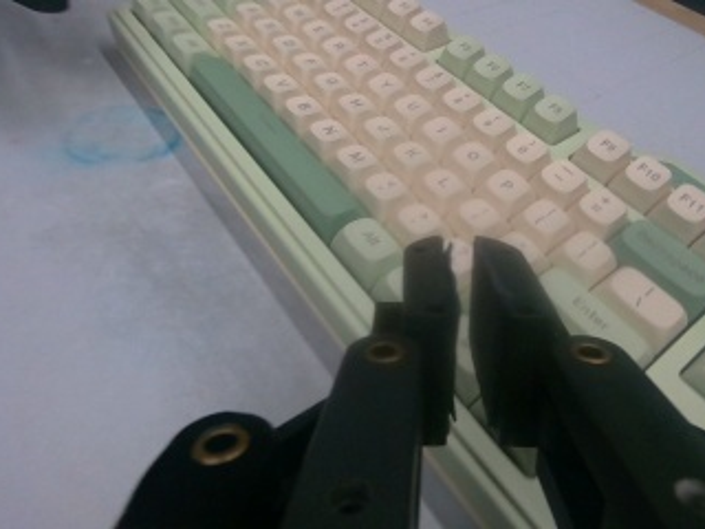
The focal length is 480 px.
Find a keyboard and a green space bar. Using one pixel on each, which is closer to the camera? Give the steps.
Keyboard: at (377, 137), depth ≈ 18.5 cm
Green space bar: at (322, 199), depth ≈ 16.3 cm
Compare the depths: 16.3 < 18.5
Closer: green space bar
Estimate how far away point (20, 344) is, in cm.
14.7
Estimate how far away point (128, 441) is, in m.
0.13
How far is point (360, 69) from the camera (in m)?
0.21
